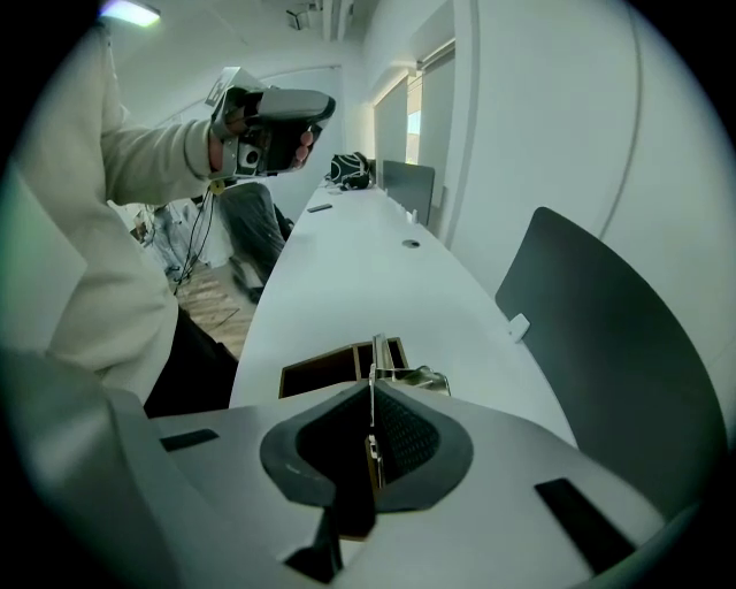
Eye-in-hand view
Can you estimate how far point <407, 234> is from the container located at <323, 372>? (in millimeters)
approximately 620 mm
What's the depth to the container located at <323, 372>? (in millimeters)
approximately 227 mm
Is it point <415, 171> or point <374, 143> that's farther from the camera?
point <374, 143>
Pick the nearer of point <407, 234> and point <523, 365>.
point <523, 365>
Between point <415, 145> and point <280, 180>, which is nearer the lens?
point <415, 145>
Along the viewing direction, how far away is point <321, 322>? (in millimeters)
approximately 362 mm
